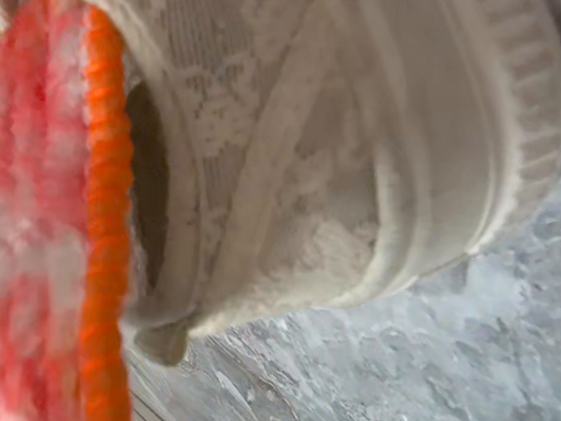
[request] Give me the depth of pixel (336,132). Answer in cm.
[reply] 10.5 cm.
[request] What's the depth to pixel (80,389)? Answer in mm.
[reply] 71 mm.
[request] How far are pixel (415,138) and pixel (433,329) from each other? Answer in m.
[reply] 0.096 m.
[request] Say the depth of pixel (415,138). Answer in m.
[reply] 0.111 m.
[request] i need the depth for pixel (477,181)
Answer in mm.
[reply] 123 mm.
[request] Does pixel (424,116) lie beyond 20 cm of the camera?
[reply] No.
